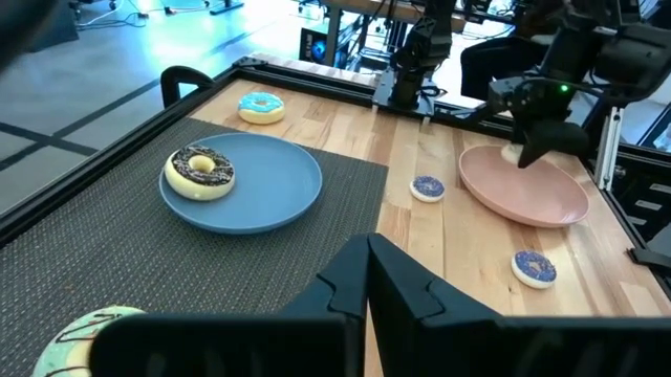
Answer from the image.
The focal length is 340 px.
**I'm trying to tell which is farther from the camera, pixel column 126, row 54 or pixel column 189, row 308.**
pixel column 126, row 54

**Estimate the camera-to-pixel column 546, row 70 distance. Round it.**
about 0.46 metres

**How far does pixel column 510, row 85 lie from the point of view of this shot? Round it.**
about 0.48 metres

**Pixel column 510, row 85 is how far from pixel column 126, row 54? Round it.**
about 3.62 metres

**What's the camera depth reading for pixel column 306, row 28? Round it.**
about 2.70 metres

